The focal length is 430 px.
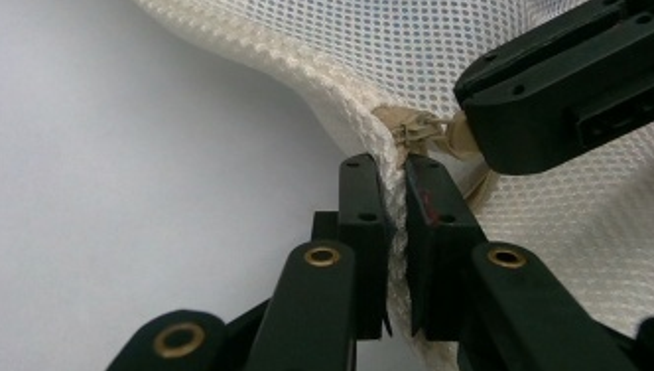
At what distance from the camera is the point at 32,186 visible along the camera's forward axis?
0.16m

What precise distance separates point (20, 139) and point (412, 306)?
0.550ft

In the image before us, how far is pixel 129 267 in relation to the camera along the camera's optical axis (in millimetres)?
139

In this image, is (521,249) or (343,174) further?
(343,174)

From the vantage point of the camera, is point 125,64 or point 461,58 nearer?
point 461,58

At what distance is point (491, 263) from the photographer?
6.8 cm

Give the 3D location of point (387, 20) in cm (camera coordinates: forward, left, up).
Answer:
(17.6, -2.5, 6.9)

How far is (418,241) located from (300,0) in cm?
13.9

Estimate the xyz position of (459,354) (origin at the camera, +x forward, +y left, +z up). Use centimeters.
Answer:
(7.5, -2.3, -3.0)

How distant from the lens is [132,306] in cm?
13.1

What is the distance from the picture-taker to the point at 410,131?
0.10 meters

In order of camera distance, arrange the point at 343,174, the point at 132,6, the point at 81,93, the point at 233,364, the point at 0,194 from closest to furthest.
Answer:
1. the point at 233,364
2. the point at 343,174
3. the point at 0,194
4. the point at 81,93
5. the point at 132,6

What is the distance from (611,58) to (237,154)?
131 mm

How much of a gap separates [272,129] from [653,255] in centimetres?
13.7

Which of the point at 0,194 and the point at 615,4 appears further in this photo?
the point at 0,194

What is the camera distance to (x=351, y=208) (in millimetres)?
82

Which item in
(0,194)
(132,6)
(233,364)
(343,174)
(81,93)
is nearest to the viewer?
(233,364)

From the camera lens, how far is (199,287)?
13.5cm

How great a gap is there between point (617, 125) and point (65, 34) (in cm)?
24.2

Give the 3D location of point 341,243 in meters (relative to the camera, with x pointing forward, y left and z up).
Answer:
(0.077, -0.003, -0.010)

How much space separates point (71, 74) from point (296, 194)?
0.12 m

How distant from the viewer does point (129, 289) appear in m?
0.14

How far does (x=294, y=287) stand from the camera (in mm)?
65
